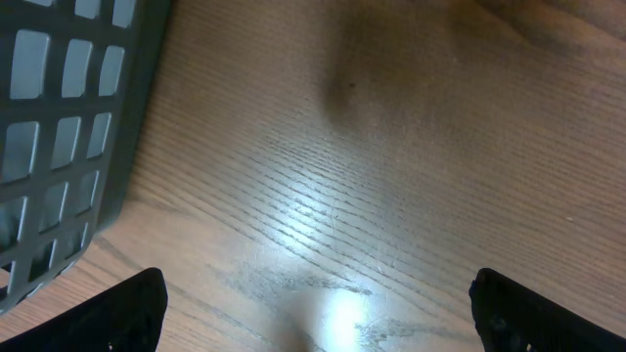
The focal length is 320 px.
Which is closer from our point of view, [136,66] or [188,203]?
[136,66]

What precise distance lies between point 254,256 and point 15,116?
157 mm

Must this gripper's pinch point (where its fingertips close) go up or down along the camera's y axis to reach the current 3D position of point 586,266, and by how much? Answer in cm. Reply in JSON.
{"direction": "down", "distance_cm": 2.2}

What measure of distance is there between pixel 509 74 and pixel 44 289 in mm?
392

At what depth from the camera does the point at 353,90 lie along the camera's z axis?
19.5cm

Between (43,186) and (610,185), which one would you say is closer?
(43,186)

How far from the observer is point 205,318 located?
25.3 cm

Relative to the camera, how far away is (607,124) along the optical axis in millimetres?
177

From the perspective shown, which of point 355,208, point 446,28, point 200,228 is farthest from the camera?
point 200,228

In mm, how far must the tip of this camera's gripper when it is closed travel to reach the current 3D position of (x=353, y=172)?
121

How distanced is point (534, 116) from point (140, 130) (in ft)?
0.84

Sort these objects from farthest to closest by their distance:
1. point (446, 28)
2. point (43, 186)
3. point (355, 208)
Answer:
point (355, 208)
point (446, 28)
point (43, 186)

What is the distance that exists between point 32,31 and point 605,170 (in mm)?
283

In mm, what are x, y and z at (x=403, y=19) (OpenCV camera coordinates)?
(51, -91, 182)

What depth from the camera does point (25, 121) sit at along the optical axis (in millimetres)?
122

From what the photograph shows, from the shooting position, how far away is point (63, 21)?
122mm

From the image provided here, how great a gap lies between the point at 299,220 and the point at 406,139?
0.09m

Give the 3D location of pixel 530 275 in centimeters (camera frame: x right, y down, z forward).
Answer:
(14.0, 6.4, 20.4)

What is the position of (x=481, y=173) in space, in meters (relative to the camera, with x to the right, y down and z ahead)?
(0.103, -0.002, 0.194)

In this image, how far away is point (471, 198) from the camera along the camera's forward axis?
199mm

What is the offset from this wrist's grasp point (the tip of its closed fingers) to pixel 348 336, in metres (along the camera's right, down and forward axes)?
(0.026, 0.086, 0.141)

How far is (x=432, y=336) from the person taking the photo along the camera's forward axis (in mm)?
225

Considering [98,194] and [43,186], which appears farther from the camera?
[98,194]

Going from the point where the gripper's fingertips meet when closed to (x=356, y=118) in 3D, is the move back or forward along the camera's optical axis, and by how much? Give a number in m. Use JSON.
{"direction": "forward", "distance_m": 0.104}

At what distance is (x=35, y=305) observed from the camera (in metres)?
0.28

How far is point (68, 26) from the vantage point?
0.413ft

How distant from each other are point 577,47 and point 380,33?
0.11 metres
